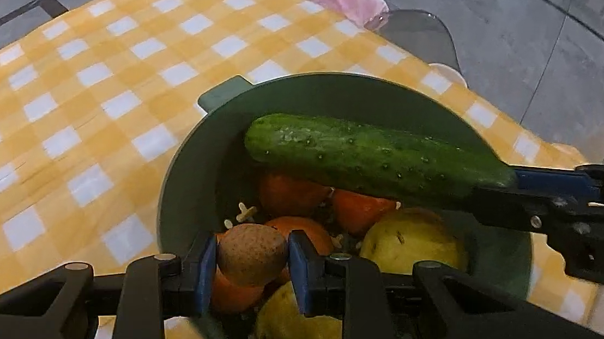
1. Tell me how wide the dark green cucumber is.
~1.4 in
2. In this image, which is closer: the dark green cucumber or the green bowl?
the dark green cucumber
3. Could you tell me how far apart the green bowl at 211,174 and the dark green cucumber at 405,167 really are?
~4.2 in
